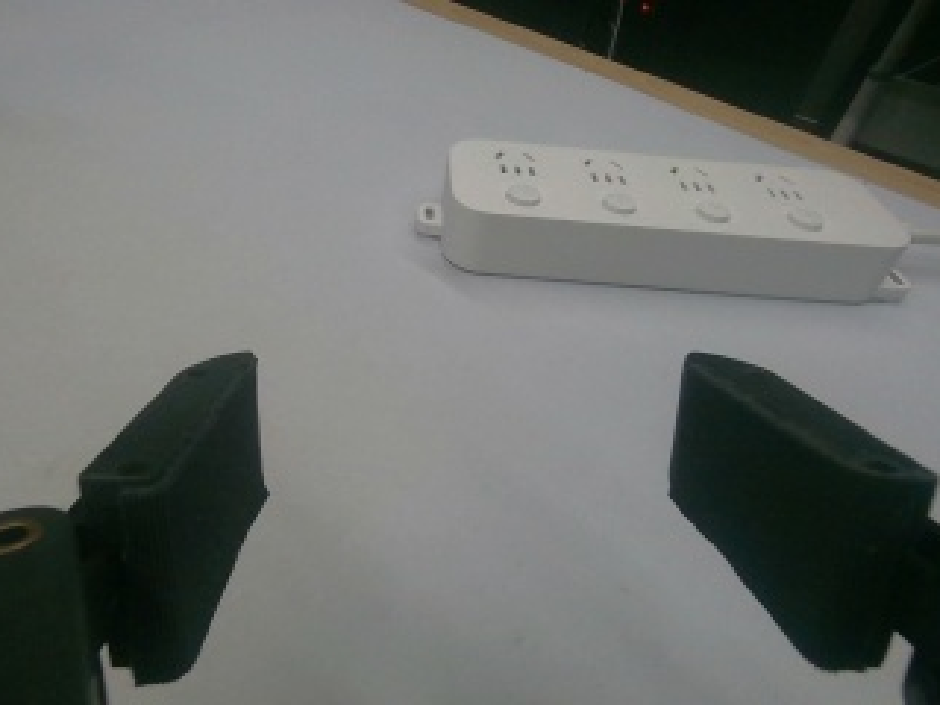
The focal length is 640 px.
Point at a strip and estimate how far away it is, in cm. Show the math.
Pixel: (668, 221)
Edge pixels: (442, 203), (908, 241)
Span in the image = √((908 − 442)² + (241 − 203)²) = 468 px
True span ≈ 19.8 cm
Depth = focal length × true span ÷ span in the image = 640 × 19.8 ÷ 468 = 27.1 cm
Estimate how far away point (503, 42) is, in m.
0.509
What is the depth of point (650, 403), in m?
0.234
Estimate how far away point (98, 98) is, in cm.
36.9
